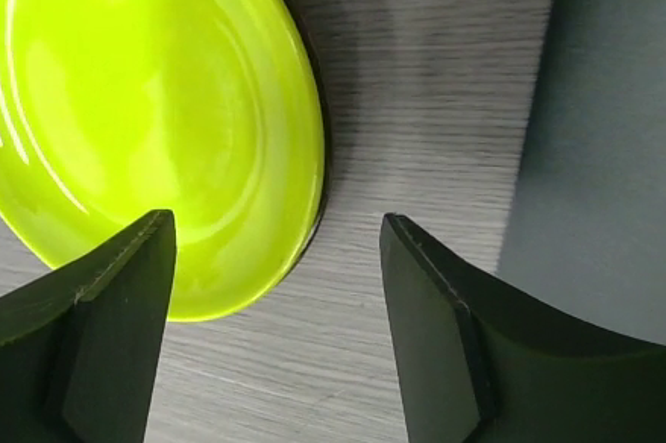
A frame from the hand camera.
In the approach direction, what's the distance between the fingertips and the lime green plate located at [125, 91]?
Approximately 6.0cm.
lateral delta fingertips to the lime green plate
Left by 5.1cm.
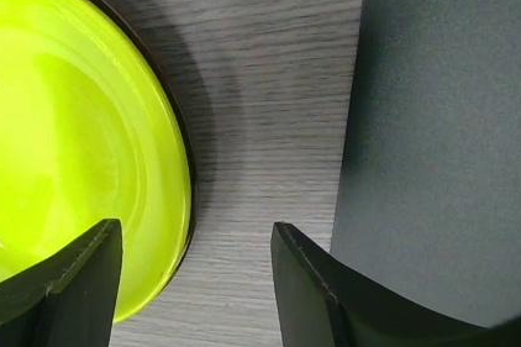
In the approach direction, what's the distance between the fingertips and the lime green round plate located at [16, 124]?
Approximately 6.2cm.
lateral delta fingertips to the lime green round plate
Left by 7.5cm.
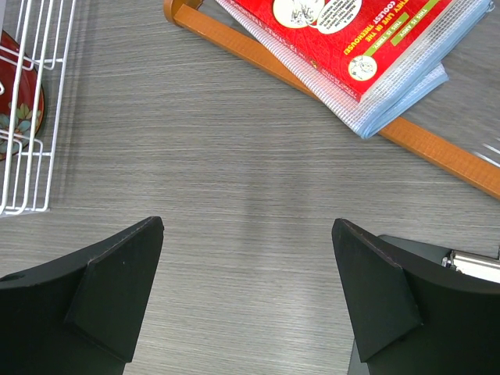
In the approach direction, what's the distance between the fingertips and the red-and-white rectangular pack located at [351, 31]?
Approximately 19.0cm.
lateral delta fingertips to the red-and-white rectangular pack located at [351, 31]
Right by 8.9cm.
